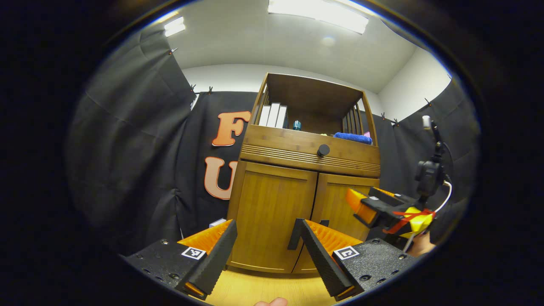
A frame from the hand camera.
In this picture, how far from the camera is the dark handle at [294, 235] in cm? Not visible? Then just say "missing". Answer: Approximately 38.1cm.
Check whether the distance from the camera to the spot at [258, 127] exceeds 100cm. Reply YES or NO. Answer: NO.
